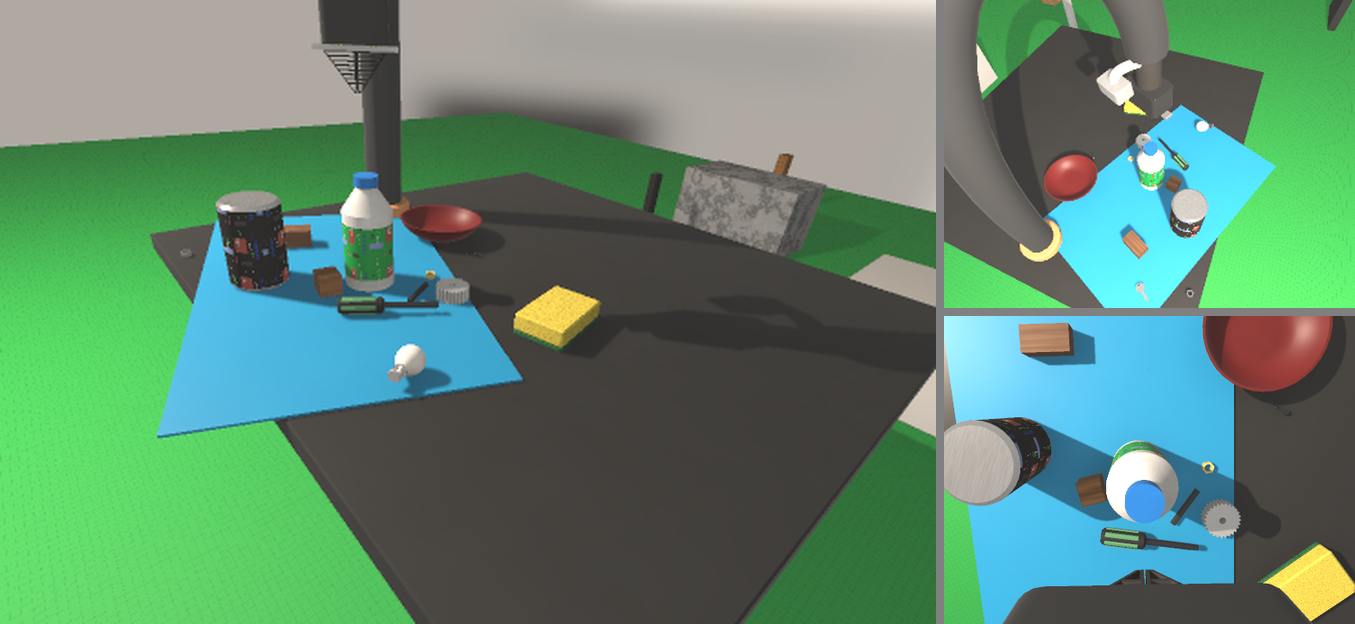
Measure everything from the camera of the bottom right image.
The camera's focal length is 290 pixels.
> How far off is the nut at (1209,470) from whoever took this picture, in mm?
359mm.
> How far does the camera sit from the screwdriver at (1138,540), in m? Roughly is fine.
0.36m.
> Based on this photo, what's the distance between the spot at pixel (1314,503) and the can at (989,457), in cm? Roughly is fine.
37cm.
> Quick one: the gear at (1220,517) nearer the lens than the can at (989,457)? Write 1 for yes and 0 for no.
0
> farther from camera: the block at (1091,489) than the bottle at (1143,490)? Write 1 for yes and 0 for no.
1
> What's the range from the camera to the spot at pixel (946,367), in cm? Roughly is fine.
32cm.
